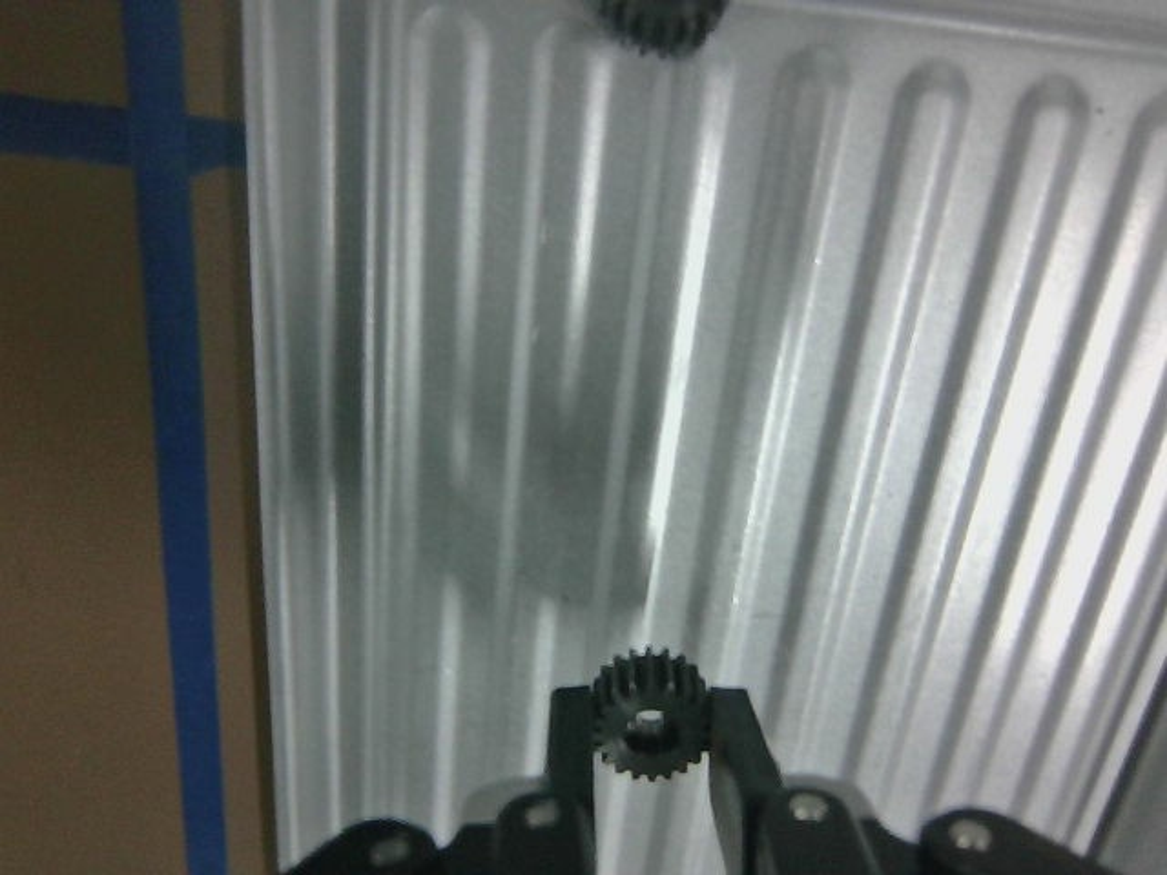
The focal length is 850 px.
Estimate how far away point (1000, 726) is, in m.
0.186
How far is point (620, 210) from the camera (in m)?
0.149
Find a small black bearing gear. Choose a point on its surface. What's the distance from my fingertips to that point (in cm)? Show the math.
Where the fingertips would meet: pixel (649, 742), depth ≈ 16.0 cm
Small black bearing gear: pixel (650, 697), depth ≈ 14.6 cm
Forward = object depth − fingertip depth = 14.6 − 16.0 = -1.4 cm
Right of the fingertips ≈ -0.1 cm
Down from the fingertips ≈ -1.3 cm
Distance = √(forward² + right² + down²) = √((-1.4)² + (-0.1)² + (-1.3)²) = 1.9 cm
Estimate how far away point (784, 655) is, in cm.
18.1
